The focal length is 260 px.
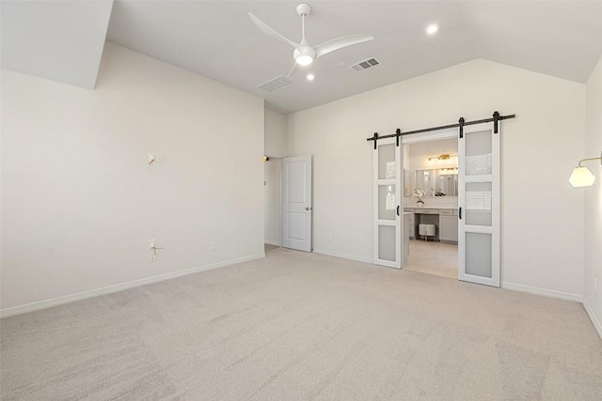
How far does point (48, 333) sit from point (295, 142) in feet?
16.8

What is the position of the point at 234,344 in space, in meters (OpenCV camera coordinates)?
(-0.56, 1.21, 2.21)

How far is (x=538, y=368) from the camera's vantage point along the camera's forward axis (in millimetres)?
1895

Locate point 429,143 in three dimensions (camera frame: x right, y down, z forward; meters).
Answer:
(3.64, -1.63, 7.46)

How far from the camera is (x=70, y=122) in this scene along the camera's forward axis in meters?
3.14

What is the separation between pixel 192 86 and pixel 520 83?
15.6 feet

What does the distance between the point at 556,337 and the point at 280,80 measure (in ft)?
15.3

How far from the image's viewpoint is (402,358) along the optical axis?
79.0 inches

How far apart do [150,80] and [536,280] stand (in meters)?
5.91

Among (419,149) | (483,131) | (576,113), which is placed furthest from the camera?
(419,149)

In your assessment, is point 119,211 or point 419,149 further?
point 419,149

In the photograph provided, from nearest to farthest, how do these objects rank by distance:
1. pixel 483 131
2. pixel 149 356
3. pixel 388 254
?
pixel 149 356
pixel 483 131
pixel 388 254

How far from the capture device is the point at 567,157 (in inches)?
125

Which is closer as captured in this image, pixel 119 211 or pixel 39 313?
pixel 39 313

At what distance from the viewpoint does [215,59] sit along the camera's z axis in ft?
12.6

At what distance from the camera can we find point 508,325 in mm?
2535

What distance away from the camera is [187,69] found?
4152 mm

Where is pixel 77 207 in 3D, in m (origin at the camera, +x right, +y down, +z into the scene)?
(-2.72, 0.08, 3.20)

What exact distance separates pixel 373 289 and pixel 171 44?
4.20 meters

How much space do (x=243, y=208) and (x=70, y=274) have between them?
2630 mm

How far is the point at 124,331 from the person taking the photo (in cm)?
243

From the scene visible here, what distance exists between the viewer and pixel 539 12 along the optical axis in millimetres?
2318

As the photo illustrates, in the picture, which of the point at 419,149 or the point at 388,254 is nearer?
the point at 388,254
